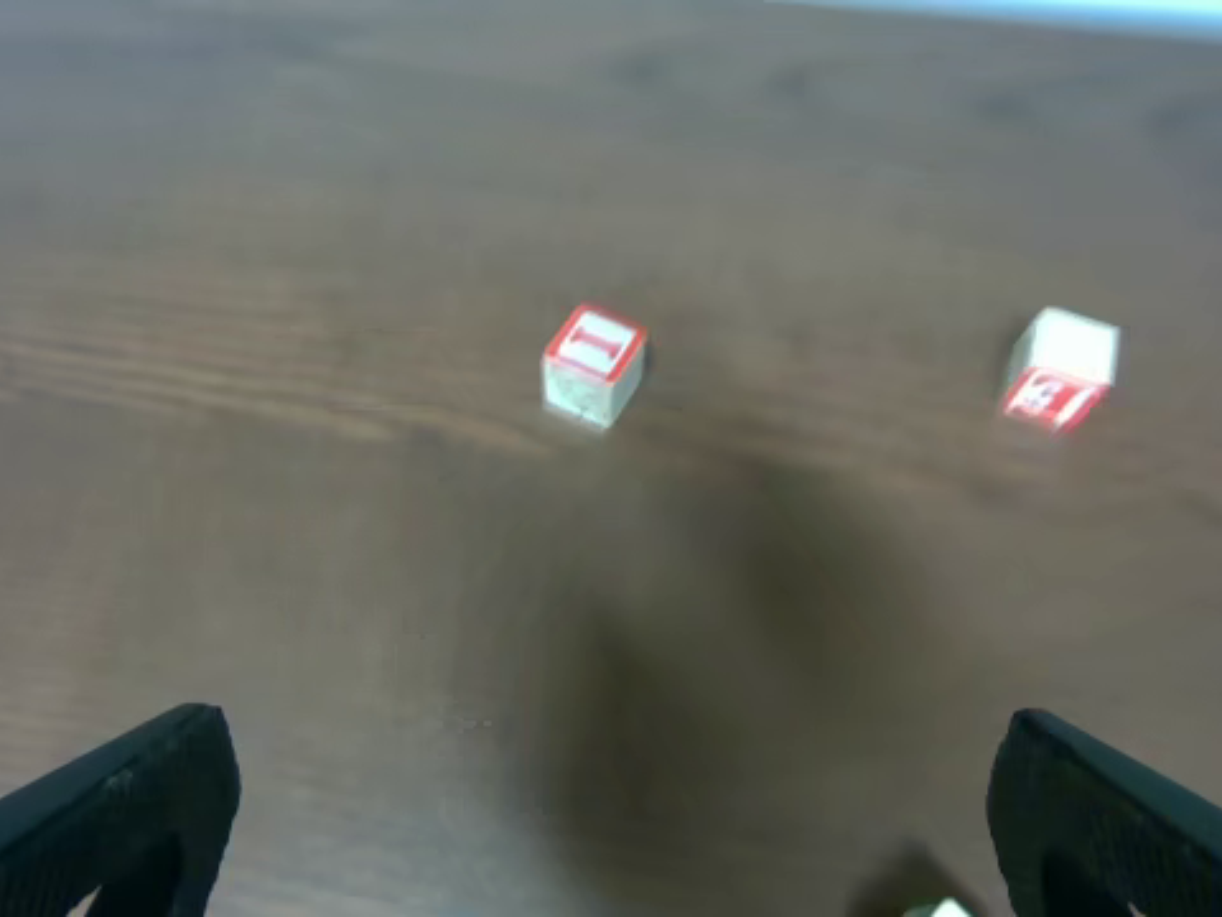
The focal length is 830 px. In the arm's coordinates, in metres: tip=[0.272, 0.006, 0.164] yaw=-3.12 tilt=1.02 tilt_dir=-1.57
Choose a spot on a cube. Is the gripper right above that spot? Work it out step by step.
Cube: at (596, 347)
Spot straight below the gripper: (579, 892)
Error right in the picture ≈ 0.001 m
Error up in the picture ≈ 0.178 m
Picture right, in the arm's axes = (cos(yaw), sin(yaw)) = (cos(-3.12), sin(-3.12)) = (-1.000, -0.022)
Picture up, in the arm's axes = (-sin(yaw), cos(yaw)) = (0.022, -1.000)
Move = error right × picture right + error up × picture up = 0.001 × (-1.000, -0.022) + 0.178 × (0.022, -1.000) = (0.003, -0.178) m
Target = tip + move = (0.272, 0.006) + (0.003, -0.178) = (0.275, -0.172) m
Length of the move = √(0.003² + (-0.178)²) = 0.178 m
Lined up (within 0.02 m)? 0.178 ≥ 0.02, so no
